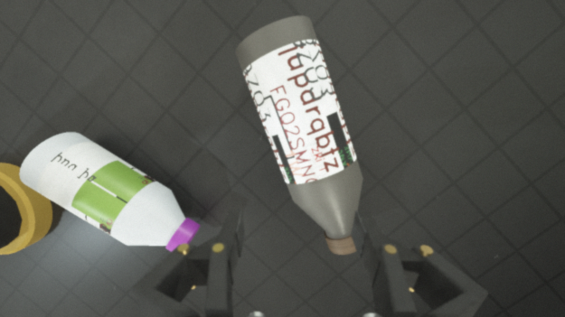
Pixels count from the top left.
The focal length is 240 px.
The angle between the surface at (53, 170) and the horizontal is 21°.
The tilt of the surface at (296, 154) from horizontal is 26°.
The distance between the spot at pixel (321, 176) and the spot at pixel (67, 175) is 186 mm.
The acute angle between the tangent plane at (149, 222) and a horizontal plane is 38°.
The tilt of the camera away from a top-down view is 11°.
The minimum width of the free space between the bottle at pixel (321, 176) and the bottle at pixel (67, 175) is 86 mm.
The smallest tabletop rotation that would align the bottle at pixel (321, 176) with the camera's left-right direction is 69°.
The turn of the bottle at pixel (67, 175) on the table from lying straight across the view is 33°.
